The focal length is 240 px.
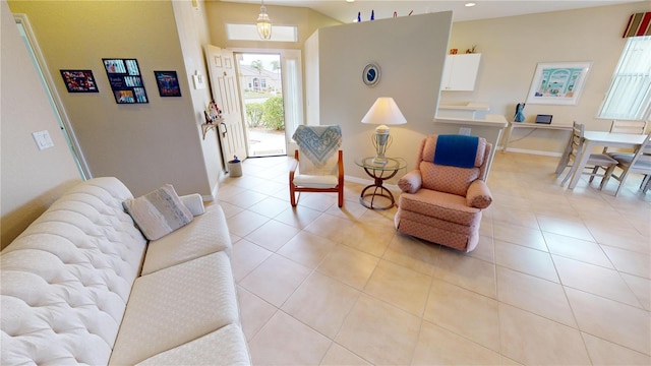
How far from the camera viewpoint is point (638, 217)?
274 centimetres

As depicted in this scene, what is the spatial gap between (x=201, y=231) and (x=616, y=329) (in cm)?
282

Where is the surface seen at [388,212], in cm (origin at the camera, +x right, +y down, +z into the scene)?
(76, 36, 290)

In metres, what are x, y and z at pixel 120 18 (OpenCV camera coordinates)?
(-1.99, -1.59, 2.31)

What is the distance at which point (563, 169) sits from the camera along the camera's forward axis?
392cm

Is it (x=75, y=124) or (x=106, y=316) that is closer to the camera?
(x=106, y=316)

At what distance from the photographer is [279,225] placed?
2.66 metres

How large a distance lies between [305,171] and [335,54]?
5.59ft

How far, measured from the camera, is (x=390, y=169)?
278cm

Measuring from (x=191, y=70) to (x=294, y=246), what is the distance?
2420mm

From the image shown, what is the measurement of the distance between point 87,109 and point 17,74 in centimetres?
129

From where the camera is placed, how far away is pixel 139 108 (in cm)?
262

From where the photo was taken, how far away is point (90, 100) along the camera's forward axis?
250 cm

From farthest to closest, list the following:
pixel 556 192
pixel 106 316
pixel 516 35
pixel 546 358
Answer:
pixel 516 35, pixel 556 192, pixel 546 358, pixel 106 316

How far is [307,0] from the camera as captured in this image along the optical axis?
3896 millimetres

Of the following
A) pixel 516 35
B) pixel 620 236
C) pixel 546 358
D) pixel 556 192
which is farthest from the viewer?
pixel 516 35

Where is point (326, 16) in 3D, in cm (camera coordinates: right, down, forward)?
(1, -330, 474)

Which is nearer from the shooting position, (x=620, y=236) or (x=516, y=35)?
(x=620, y=236)

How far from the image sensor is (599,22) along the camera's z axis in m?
4.13

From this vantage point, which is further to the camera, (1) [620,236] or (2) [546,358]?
(1) [620,236]

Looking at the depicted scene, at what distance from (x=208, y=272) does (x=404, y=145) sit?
2.77 meters

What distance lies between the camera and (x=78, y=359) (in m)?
0.88

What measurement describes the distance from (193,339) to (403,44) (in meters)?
3.34
